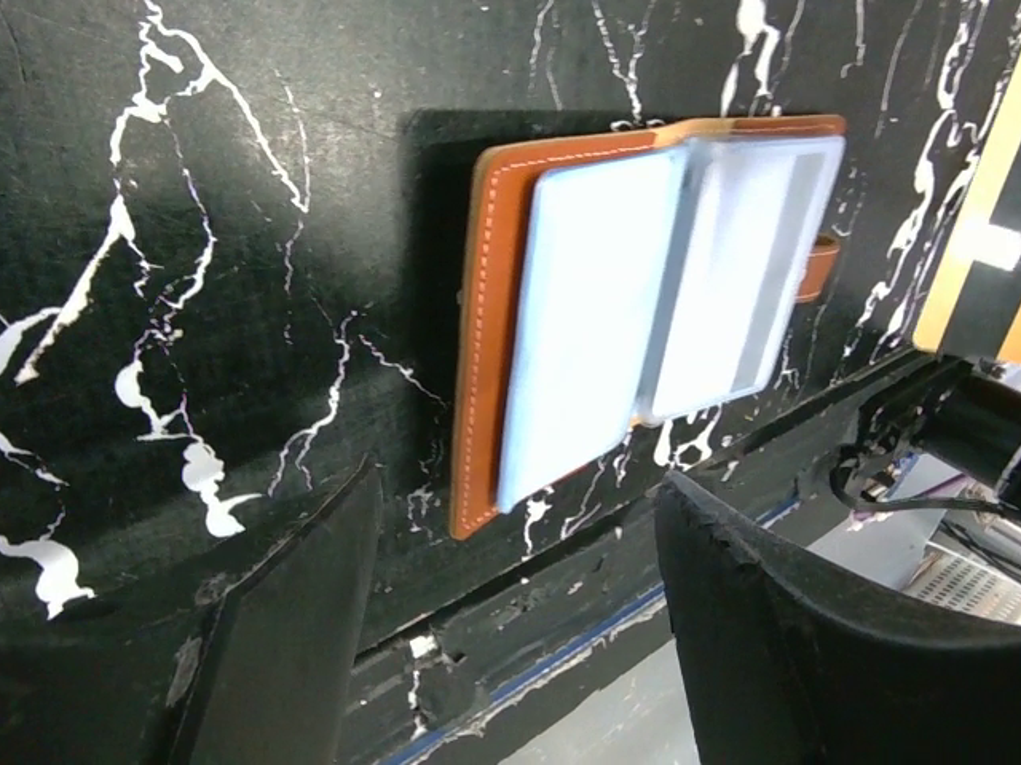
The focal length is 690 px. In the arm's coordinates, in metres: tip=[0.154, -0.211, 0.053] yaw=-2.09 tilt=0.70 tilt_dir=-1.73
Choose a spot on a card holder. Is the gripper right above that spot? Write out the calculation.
Card holder: at (498, 378)
Going straight down, the gripper lands at: (451, 417)
Error right in the picture: about 0.013 m
Error up in the picture: about 0.005 m
Picture right, in the arm's axes = (cos(yaw), sin(yaw)) = (cos(-2.09), sin(-2.09)) = (-0.496, -0.868)
Picture up, in the arm's axes = (-sin(yaw), cos(yaw)) = (0.868, -0.496)
Move = error right * picture right + error up * picture up = 0.013 * (-0.496, -0.868) + 0.005 * (0.868, -0.496) = (-0.002, -0.014) m
Target = tip + move = (0.154, -0.211) + (-0.002, -0.014) = (0.152, -0.225) m
Distance to move = sqrt((-0.002)^2 + (-0.014)^2) = 0.014 m
Lined up (within 0.02 m)? 0.014 < 0.02, so yes
